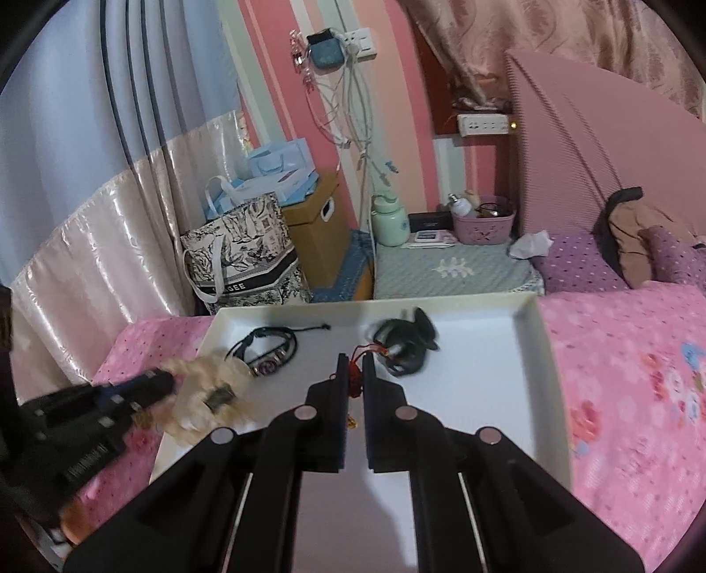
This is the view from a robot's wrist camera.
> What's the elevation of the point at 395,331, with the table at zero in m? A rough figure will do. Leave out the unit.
0.03
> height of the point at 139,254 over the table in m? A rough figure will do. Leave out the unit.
0.08
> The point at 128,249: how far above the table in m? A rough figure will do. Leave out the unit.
0.10
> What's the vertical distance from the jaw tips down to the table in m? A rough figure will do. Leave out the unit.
0.10
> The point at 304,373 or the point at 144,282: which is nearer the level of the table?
point at 304,373
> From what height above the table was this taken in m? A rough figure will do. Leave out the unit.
0.21
